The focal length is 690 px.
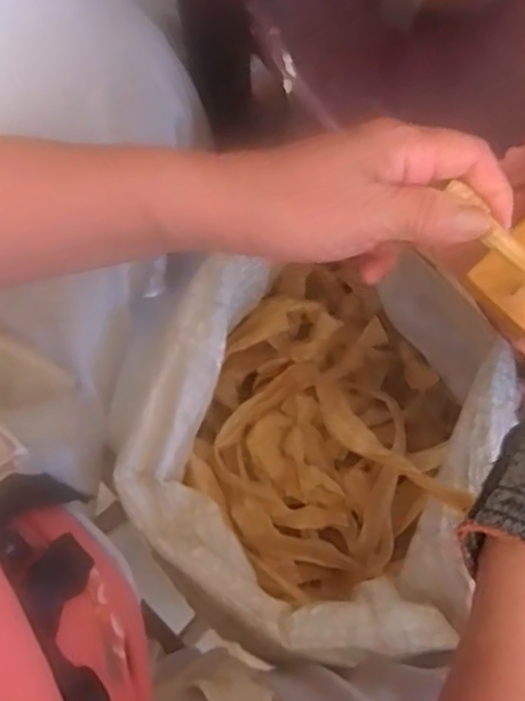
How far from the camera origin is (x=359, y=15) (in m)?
0.397

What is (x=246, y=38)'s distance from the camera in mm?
473

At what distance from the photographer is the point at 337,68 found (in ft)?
1.318

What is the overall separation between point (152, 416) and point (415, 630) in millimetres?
205

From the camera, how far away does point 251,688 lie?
1.271ft

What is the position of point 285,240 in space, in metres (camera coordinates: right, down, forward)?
(0.010, -0.046, 0.290)

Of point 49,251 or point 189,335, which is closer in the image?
point 49,251

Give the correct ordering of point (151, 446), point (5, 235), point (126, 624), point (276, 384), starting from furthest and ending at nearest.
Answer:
1. point (276, 384)
2. point (151, 446)
3. point (126, 624)
4. point (5, 235)

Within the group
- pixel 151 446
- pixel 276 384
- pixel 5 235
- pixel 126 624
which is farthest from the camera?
pixel 276 384

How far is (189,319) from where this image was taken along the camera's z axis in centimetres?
44.3

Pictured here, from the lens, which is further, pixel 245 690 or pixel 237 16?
pixel 237 16

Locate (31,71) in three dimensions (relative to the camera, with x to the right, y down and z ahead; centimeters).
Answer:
(-13.4, -16.3, 41.0)

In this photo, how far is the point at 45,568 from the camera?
303mm

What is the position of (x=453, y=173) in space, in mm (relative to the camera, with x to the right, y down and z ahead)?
(84, -78, 301)

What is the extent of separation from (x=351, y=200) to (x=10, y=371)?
0.227 meters

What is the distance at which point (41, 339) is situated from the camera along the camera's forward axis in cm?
43.0

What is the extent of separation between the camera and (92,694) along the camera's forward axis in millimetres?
300

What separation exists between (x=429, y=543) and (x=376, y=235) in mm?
258

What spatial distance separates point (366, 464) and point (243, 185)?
0.332m

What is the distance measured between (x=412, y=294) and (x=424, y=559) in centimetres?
21.0

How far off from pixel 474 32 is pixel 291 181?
19.4 centimetres

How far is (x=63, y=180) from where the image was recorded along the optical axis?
0.293m

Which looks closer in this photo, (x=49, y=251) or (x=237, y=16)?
(x=49, y=251)
